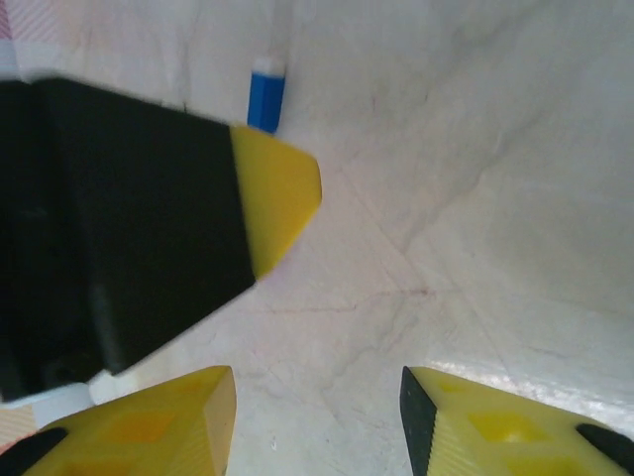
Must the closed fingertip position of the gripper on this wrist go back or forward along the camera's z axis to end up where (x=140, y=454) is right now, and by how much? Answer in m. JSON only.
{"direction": "back", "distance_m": 0.036}

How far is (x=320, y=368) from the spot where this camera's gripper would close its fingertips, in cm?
10.4

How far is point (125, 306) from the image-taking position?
0.076 meters

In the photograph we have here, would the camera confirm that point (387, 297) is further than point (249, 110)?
No

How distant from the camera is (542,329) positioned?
4.50 inches

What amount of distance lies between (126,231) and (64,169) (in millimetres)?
15

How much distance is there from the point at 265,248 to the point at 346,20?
0.336 feet

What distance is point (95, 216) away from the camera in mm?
70

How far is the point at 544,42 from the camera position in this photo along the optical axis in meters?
0.100

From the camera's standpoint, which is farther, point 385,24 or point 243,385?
point 243,385

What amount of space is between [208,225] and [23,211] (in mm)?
33

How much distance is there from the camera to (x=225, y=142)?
7.9 cm

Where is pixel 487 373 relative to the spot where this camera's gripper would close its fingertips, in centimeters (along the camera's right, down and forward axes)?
(5.7, 1.0, 3.7)

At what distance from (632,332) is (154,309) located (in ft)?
0.382

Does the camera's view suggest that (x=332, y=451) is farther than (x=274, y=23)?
Yes

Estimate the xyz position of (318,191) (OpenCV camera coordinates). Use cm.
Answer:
(0.2, -1.3, 10.4)

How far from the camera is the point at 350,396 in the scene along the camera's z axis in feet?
0.593

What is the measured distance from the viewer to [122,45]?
0.287 metres

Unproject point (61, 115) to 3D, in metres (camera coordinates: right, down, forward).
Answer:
(-0.043, -0.021, 0.066)

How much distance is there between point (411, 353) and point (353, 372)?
3.6cm

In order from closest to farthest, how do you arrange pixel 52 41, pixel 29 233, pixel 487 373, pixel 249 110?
pixel 29 233
pixel 487 373
pixel 249 110
pixel 52 41

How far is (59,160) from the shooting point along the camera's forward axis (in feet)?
0.222

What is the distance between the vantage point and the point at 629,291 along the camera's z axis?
98 mm

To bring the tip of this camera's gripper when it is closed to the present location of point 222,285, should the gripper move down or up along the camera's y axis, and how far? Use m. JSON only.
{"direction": "up", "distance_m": 0.025}

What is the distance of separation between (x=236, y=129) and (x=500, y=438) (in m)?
0.077

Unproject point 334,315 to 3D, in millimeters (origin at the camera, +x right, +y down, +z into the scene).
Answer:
(10, 35, 178)

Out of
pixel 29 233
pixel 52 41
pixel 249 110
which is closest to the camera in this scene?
pixel 29 233
